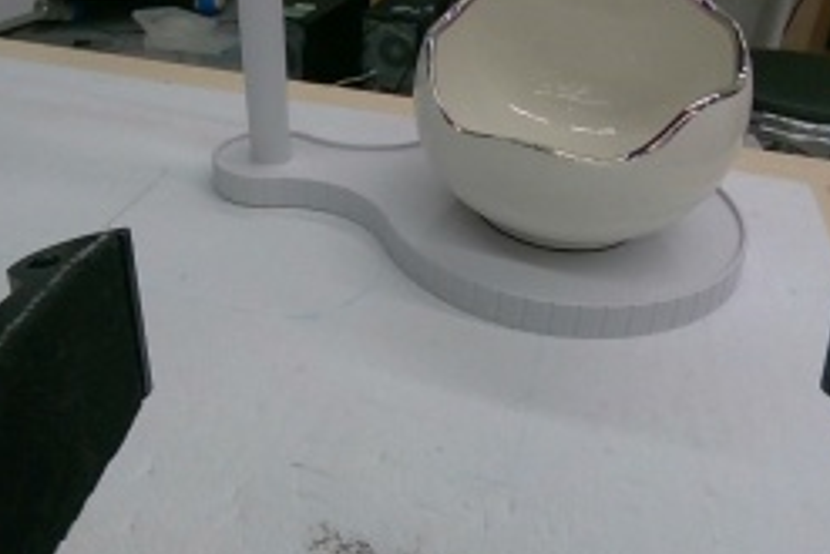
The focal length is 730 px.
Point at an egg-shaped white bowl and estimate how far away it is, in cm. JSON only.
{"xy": [583, 92], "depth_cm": 32.8}
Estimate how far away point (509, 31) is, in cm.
32.4
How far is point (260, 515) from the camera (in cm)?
20.5
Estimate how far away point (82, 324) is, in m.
0.080
